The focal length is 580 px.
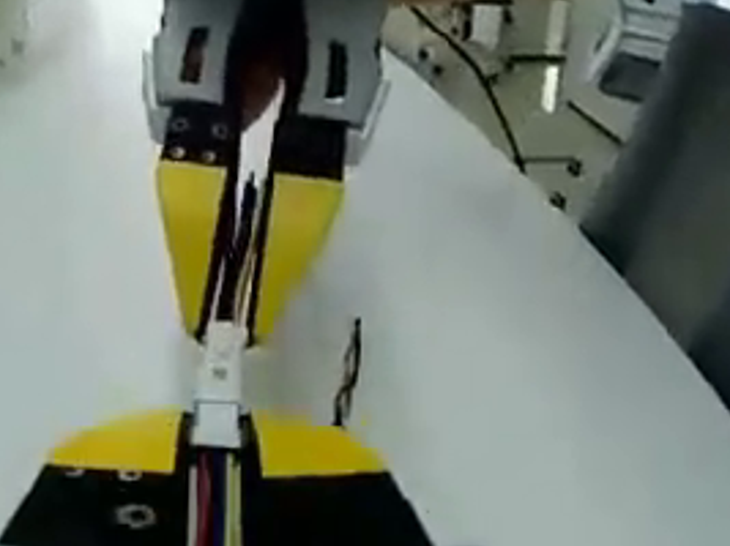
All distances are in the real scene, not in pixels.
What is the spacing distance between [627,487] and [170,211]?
212mm

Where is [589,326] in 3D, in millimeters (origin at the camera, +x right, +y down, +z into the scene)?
(124, 34, 301)

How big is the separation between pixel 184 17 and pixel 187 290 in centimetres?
9.7

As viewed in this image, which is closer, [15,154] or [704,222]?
[704,222]

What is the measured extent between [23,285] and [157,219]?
0.317 feet

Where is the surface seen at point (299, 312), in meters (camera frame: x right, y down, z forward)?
(-0.032, 0.020, 0.289)

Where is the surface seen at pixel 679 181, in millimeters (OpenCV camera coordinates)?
(199, -43, 319)

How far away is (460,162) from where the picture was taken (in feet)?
1.47

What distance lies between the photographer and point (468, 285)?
1.059ft

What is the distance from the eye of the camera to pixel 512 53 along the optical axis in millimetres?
3571

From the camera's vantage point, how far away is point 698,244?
0.30 metres

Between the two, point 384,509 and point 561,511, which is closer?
point 384,509

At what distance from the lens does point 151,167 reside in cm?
39.4

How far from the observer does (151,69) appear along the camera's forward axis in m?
0.17

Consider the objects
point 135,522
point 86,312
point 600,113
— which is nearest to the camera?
point 135,522

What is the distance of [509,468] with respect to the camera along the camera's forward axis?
224 millimetres

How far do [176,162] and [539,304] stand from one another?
0.735 ft

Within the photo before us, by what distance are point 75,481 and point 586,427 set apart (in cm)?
22.3

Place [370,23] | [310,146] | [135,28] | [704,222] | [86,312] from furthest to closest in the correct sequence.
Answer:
[135,28]
[704,222]
[86,312]
[370,23]
[310,146]

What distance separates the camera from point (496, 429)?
0.24m

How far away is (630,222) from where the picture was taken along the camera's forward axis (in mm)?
348

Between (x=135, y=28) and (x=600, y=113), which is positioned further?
(x=600, y=113)

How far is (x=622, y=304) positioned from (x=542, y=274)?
2.10 inches
